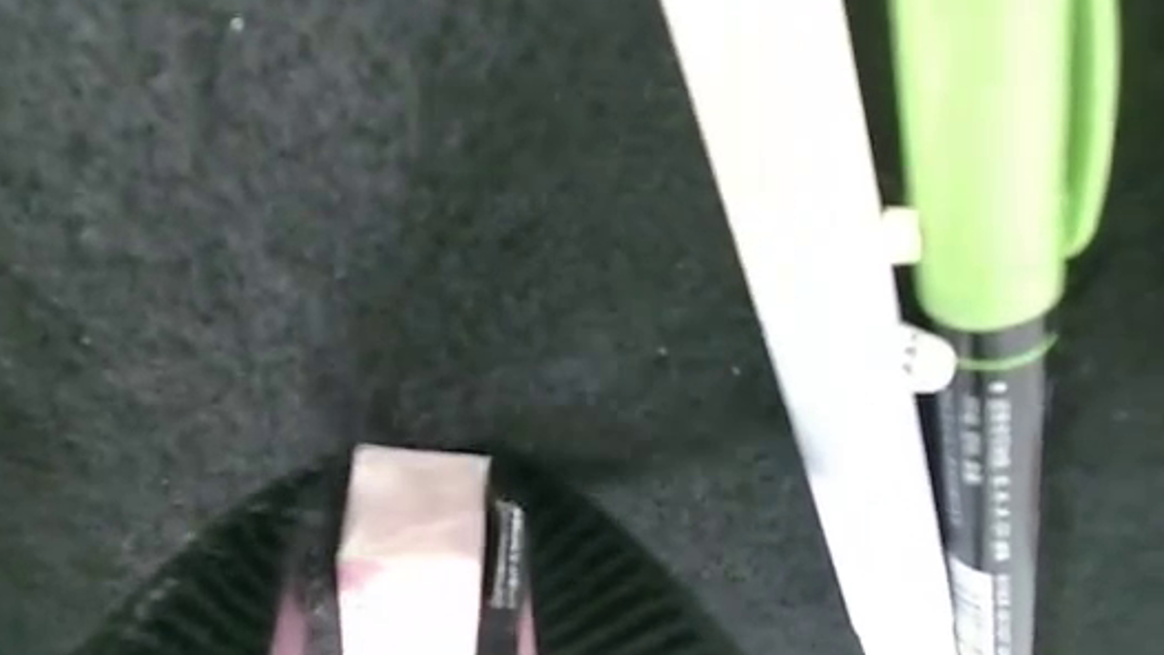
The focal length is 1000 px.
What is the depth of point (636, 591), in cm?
10.3
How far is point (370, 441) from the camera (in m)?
0.119
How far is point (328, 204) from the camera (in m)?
0.097
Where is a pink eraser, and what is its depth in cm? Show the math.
Position in the image: (414, 523)
Opposite edges: (340, 612), (479, 622)
Apparent span = √((479 - 340)² + (622 - 612)²) = 139 px
Physical span ≈ 1.7 cm
Depth = focal length · physical span / apparent span = 1000 · 1.7 / 139 = 12.2 cm
